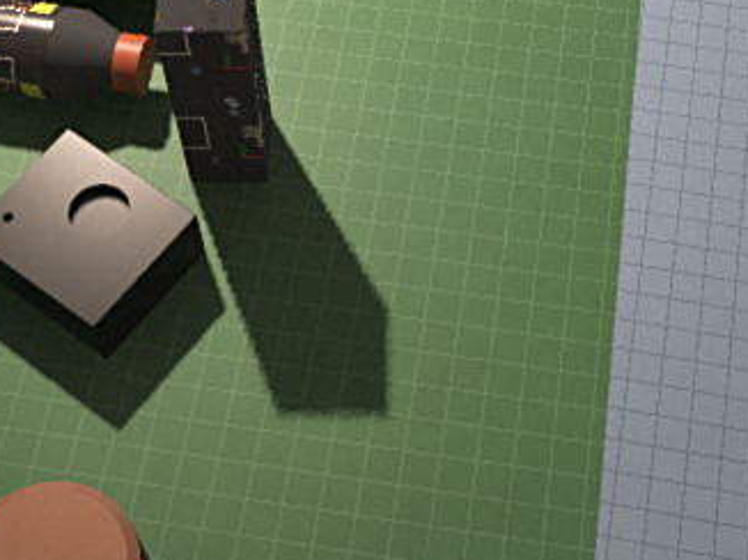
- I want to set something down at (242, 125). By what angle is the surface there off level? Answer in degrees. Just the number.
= 90
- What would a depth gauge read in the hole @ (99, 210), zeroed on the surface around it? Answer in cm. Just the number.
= 0.6
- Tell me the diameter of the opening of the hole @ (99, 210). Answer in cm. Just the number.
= 3.0
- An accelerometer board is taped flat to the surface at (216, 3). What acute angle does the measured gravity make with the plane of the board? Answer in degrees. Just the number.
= 90
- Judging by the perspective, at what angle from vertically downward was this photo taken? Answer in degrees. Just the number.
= 27
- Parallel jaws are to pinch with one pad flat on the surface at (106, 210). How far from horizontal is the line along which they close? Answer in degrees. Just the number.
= 90
